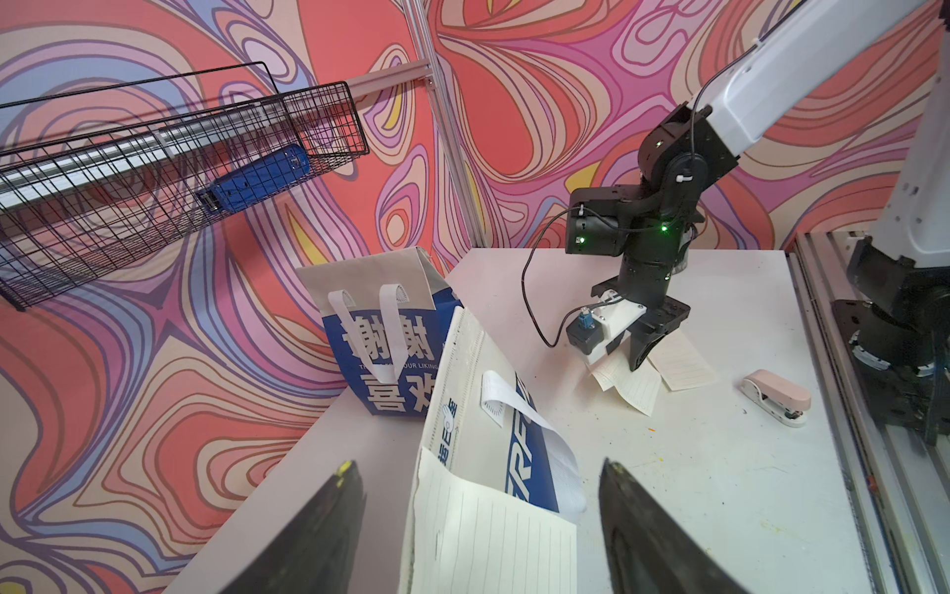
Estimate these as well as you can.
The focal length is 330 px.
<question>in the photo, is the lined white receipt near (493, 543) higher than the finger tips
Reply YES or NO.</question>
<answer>NO</answer>
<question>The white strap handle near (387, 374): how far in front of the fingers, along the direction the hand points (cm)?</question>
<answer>32.2</answer>
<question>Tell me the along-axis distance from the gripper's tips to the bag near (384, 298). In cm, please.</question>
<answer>30.2</answer>
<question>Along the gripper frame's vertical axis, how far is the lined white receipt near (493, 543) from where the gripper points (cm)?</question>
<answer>down by 11.3</answer>
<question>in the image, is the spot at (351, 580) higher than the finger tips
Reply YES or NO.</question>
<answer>NO</answer>
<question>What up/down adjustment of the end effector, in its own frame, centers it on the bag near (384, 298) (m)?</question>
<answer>down by 0.105</answer>
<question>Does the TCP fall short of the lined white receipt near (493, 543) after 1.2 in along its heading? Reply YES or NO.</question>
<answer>YES</answer>
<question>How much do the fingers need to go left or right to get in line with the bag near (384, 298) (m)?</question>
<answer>left by 0.115</answer>
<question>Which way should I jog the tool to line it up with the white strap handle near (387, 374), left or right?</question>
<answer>left</answer>
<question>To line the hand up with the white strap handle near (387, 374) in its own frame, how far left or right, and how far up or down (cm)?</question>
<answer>left by 13.1, down by 23.3</answer>
